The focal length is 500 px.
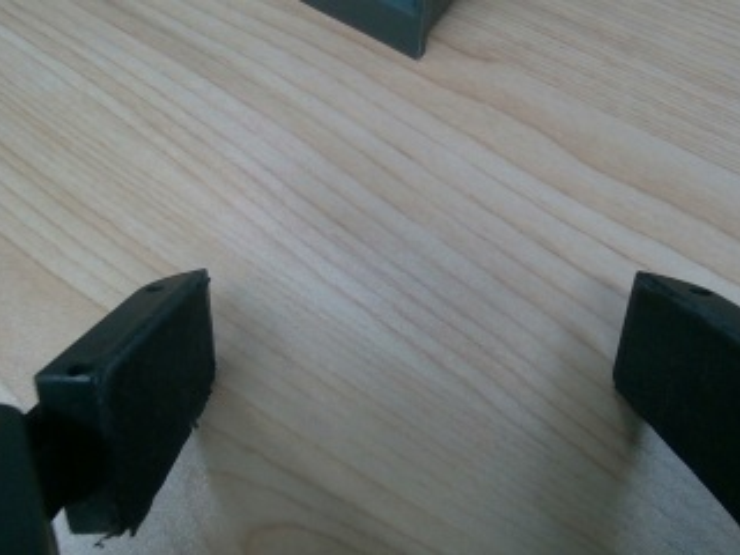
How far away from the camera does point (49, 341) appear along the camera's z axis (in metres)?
0.105

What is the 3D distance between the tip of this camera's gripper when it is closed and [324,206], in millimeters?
33

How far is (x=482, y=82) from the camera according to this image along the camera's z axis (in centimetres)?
14.0

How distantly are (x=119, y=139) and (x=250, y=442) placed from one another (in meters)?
0.088

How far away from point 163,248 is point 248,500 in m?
0.059

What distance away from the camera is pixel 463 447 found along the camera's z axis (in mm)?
96

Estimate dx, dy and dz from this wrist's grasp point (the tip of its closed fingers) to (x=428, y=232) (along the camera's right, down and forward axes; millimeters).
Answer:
(6, -19, 6)

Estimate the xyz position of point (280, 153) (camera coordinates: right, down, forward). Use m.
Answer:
(-0.023, -0.032, 0.128)

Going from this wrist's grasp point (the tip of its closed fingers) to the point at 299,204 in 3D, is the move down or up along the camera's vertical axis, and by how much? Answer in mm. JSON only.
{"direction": "up", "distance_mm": 26}

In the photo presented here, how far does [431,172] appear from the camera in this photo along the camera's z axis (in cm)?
12.6

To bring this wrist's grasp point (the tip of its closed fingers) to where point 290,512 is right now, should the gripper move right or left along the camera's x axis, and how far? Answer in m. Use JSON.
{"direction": "left", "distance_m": 0.022}

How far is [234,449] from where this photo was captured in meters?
0.096

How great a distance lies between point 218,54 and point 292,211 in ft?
0.199

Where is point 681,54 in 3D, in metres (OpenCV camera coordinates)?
(0.091, -0.065, 0.146)

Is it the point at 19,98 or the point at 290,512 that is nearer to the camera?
the point at 290,512

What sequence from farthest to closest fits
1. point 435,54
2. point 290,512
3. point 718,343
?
point 435,54 > point 290,512 > point 718,343

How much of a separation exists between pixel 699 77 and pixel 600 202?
0.188ft

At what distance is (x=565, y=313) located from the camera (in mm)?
109

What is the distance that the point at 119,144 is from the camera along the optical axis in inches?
5.11

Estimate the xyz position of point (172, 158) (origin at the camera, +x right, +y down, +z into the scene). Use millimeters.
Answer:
(-51, -31, 128)

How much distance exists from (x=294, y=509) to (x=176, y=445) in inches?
1.07

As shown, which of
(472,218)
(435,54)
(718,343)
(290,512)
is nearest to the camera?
(718,343)

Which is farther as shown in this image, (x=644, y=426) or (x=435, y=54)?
(x=435, y=54)

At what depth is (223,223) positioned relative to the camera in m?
0.119

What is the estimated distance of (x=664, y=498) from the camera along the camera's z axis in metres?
0.092

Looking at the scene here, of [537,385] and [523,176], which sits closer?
[537,385]

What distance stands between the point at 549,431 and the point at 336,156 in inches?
3.18
